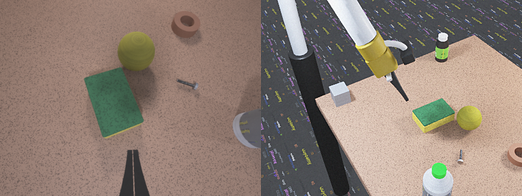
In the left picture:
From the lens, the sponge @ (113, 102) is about 21.2 centimeters away.
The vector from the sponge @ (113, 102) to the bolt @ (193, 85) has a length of 15.7 centimeters.
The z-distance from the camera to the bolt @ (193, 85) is 26.2 centimeters.
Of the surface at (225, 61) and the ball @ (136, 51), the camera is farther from the surface at (225, 61).
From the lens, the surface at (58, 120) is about 22.9 centimeters away.
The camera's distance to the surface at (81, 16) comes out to 30.8 centimeters.
